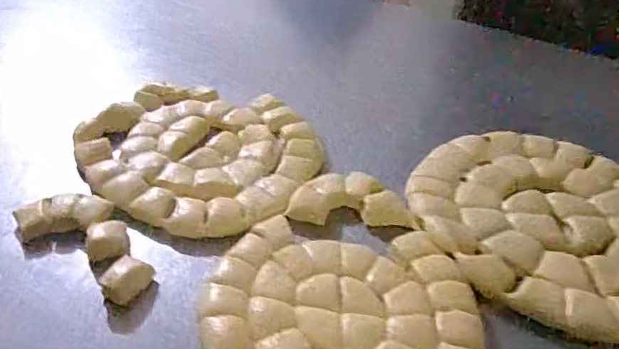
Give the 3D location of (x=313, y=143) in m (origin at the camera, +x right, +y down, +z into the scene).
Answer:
(0.004, -0.043, 0.731)

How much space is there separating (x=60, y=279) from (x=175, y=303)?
12.6 centimetres

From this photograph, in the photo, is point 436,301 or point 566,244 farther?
point 566,244

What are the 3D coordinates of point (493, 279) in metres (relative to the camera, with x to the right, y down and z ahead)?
(0.183, 0.105, 0.576)

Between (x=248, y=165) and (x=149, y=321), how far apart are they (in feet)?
0.786

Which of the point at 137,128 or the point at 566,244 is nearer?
the point at 566,244

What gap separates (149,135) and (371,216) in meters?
0.328

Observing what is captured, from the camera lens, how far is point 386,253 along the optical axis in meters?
0.591

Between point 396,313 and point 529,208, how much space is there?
0.778ft

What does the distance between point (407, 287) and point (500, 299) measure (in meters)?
0.093

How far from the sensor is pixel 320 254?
22.33 inches

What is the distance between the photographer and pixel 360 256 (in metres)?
0.570

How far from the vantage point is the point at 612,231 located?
0.639m

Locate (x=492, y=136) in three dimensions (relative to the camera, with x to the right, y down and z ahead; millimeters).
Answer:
(246, -54, 764)

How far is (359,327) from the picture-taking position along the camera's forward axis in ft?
1.671

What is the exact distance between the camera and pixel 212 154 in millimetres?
691

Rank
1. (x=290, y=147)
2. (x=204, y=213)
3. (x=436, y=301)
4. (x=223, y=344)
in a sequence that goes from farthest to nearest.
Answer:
1. (x=290, y=147)
2. (x=204, y=213)
3. (x=436, y=301)
4. (x=223, y=344)

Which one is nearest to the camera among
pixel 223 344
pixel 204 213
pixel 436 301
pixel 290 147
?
pixel 223 344

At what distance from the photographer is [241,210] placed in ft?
2.024

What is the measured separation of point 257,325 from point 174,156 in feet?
0.920

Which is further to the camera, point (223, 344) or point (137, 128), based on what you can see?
point (137, 128)

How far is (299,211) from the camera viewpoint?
2.069 feet

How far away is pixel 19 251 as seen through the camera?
0.565 metres
